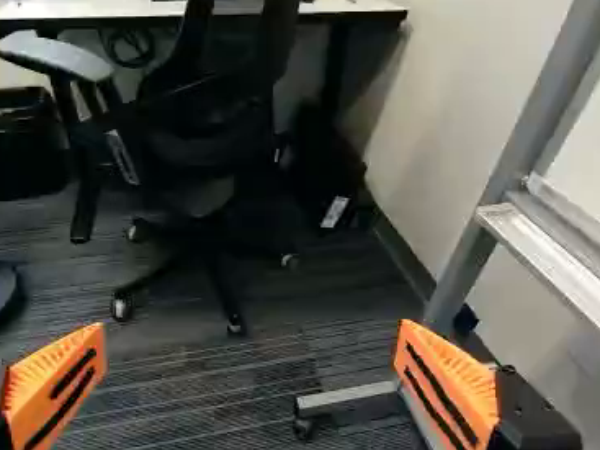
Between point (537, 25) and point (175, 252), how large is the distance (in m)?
1.213

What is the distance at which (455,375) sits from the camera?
0.471ft

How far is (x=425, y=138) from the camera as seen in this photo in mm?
1341

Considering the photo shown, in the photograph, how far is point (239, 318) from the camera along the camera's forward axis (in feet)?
3.804

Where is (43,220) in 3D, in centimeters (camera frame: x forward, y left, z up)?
(148.2, 106.7, 2.3)

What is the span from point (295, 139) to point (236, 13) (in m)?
1.154

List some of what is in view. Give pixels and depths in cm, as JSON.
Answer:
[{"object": "black office chair", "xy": [210, 79], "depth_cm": 76.5}, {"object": "bin", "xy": [7, 138], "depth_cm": 139.4}]

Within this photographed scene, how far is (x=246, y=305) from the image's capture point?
127.0cm

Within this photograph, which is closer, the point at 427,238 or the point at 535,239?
the point at 535,239

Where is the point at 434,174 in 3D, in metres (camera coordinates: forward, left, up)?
(1.304, -0.408, 0.156)

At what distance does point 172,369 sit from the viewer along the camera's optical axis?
1.050m

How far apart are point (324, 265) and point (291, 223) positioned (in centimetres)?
27.9

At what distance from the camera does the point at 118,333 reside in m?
1.113

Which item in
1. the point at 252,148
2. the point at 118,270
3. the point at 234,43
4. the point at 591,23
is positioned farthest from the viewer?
the point at 118,270

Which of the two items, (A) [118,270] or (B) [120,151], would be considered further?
(A) [118,270]

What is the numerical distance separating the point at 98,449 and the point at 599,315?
99.9 centimetres

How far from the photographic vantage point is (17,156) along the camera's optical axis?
145.6 cm

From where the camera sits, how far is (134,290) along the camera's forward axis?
3.875 feet
